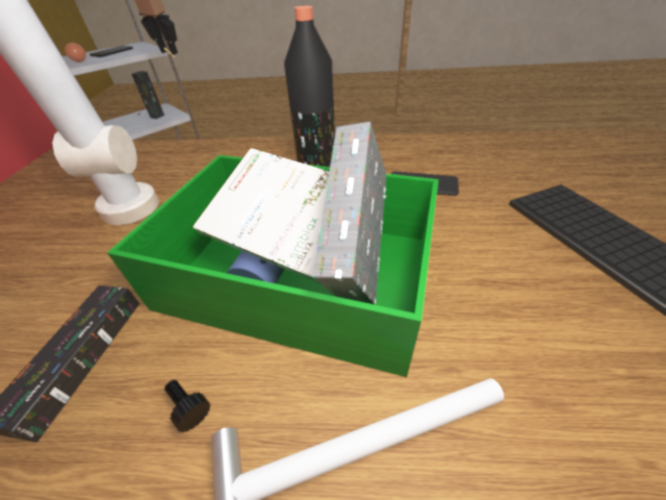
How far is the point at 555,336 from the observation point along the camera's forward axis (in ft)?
1.37

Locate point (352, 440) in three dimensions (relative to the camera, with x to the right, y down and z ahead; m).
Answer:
(0.019, 0.189, 0.317)

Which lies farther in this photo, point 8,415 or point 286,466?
point 8,415

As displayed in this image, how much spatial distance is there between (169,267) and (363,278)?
0.23 metres

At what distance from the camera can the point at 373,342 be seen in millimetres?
354

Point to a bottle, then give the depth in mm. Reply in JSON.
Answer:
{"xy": [310, 92], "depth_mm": 575}

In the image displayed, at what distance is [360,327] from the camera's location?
1.121 ft

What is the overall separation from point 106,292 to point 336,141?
0.39 meters

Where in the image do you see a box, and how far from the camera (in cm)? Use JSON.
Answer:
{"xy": [352, 217], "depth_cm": 31.3}

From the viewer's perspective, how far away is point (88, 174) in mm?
576

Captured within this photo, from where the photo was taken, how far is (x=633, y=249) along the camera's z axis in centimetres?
50.3

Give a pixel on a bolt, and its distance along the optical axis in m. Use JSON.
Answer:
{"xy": [186, 406], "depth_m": 0.336}

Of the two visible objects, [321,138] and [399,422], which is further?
[321,138]

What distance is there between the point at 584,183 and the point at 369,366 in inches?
24.38

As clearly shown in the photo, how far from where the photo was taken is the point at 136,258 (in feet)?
1.26

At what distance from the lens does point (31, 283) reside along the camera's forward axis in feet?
1.73

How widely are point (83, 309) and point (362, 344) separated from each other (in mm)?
380

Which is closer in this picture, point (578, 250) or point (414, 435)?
point (414, 435)

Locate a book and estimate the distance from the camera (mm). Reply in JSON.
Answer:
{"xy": [270, 211], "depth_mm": 434}

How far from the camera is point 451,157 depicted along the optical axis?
77.1 centimetres

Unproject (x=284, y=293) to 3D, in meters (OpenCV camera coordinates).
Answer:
(-0.051, 0.046, 0.339)
